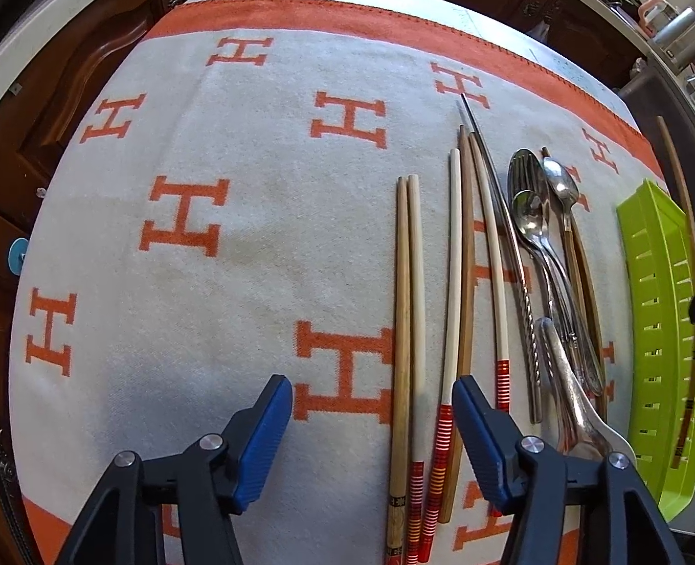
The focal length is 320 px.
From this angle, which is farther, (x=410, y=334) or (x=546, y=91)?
(x=546, y=91)

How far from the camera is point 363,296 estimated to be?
0.487 feet

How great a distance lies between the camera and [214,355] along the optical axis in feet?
0.431

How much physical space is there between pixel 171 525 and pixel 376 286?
16.4 cm

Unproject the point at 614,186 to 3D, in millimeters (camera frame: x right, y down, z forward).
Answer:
(259, -101, 216)

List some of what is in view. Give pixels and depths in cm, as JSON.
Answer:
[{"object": "white ceramic spoon", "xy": [600, 436], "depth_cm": 11.6}, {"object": "fork", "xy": [524, 170], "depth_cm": 16.3}]

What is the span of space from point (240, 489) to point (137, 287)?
0.116 m

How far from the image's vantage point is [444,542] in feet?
0.391

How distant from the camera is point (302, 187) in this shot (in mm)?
159

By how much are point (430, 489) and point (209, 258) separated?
15.6cm

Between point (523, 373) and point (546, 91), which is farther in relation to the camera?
point (546, 91)

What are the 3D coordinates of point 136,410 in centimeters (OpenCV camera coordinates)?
(-10.3, 5.9, 11.7)

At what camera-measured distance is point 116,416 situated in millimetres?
114

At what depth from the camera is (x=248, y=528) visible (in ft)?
0.362

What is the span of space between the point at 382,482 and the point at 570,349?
0.136 m

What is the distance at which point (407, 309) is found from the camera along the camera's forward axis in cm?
14.7

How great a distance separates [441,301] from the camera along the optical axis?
155mm

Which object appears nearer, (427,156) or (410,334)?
(410,334)
